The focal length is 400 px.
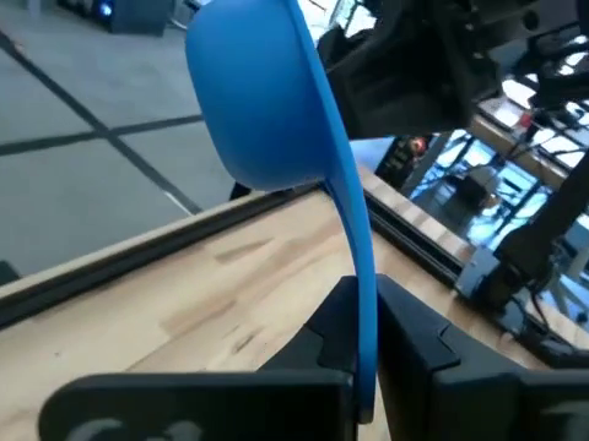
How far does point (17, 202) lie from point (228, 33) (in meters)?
1.856

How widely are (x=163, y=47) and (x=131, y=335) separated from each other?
138.08 inches

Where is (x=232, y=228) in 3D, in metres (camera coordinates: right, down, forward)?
(-0.089, 0.012, 0.589)

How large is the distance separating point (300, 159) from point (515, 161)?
6.248ft

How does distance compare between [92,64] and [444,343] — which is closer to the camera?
[444,343]

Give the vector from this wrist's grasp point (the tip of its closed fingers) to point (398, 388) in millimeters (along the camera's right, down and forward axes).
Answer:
(1, 12, -33)

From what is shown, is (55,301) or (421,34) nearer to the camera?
(421,34)

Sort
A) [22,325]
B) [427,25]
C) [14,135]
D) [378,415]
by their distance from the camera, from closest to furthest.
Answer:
[427,25] → [22,325] → [378,415] → [14,135]

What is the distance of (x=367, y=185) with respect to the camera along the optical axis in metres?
0.823

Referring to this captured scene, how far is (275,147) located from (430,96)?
9.2 cm

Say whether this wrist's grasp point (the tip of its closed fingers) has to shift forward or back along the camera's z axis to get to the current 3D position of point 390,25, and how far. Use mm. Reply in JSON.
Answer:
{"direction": "forward", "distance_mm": 42}

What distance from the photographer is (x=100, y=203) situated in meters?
1.774

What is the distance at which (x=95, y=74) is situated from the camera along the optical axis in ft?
8.650

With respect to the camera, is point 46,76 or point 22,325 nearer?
point 22,325

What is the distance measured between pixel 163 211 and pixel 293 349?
1912mm

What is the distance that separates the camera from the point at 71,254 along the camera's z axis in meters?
1.520

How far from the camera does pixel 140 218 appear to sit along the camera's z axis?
1.788m

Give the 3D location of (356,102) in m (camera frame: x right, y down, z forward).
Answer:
(0.025, -0.047, 0.155)

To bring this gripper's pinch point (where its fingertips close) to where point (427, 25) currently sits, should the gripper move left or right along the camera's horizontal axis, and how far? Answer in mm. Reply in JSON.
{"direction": "right", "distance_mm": 33}

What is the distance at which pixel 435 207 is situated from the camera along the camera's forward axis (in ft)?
8.081

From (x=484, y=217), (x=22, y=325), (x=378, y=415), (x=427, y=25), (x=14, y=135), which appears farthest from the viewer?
(x=484, y=217)

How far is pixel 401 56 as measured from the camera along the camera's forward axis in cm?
15.5

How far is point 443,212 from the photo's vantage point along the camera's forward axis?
246.1 cm

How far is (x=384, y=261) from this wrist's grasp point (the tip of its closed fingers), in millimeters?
572

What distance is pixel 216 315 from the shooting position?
46.4 centimetres

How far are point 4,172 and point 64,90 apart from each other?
0.853 meters

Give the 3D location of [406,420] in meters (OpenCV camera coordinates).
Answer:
(0.020, 0.036, 0.070)
